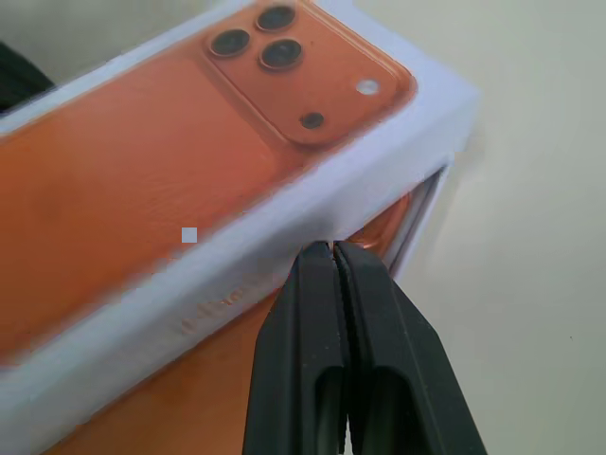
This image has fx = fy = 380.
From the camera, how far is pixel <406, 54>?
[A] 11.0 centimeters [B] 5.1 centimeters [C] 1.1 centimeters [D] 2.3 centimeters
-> A
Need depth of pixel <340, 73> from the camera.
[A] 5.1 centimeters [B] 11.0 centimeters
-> B
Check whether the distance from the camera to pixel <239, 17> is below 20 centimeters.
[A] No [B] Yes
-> B
